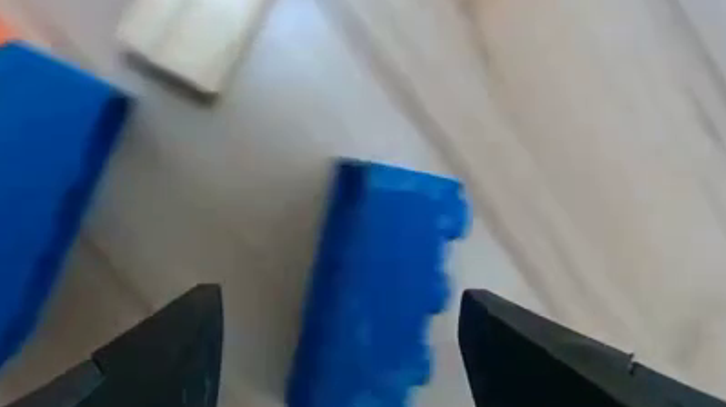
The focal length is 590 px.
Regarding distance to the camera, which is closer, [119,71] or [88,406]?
[88,406]

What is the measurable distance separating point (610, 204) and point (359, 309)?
0.084m

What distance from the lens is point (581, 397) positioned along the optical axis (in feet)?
0.240

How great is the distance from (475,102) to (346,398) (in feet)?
0.258

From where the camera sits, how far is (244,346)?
0.143 m

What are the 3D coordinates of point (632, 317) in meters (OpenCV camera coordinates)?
(0.072, 0.031, 0.168)

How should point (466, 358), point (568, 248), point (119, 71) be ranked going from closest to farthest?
point (466, 358) < point (119, 71) < point (568, 248)

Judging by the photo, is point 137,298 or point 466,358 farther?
point 137,298

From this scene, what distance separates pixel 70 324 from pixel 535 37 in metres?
0.133

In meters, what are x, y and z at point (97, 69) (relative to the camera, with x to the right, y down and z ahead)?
(-0.060, -0.030, 0.127)

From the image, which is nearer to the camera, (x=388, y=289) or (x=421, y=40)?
(x=388, y=289)

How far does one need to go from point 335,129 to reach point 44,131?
0.067 meters

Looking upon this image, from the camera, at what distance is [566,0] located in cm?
15.3

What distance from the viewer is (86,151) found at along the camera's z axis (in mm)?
102

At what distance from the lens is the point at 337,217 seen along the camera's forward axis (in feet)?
0.425

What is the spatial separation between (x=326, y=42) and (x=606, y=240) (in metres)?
0.090

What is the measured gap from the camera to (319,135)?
0.142m

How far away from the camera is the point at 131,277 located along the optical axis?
134 mm

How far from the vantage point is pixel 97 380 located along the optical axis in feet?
0.210

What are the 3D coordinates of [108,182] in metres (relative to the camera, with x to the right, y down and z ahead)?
(-0.059, -0.005, 0.131)

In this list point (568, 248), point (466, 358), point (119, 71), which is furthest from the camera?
point (568, 248)

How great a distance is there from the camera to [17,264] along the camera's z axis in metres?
0.099

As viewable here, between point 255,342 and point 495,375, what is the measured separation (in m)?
0.069
